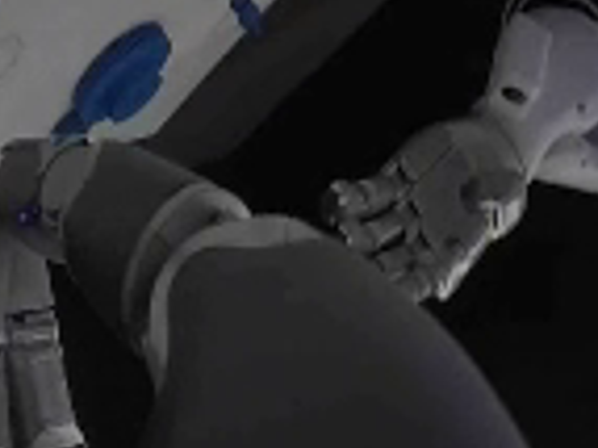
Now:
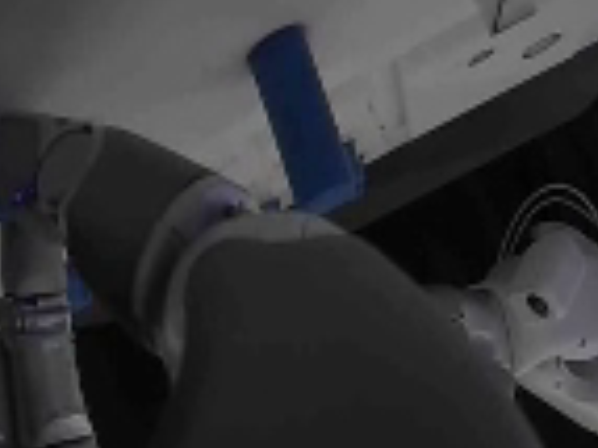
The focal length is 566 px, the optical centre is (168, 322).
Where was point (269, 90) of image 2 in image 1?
out of view
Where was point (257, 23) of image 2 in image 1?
out of view
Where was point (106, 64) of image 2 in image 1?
out of view
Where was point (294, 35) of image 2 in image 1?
out of view
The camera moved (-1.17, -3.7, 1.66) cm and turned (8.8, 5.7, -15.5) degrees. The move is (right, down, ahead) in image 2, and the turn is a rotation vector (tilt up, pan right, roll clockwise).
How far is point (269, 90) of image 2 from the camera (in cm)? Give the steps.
In image 1: out of view, so can't triangulate
Depth by eye: about 13.2 cm
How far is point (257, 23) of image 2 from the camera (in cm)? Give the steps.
In image 1: out of view, so can't triangulate
Depth by eye: about 12.2 cm
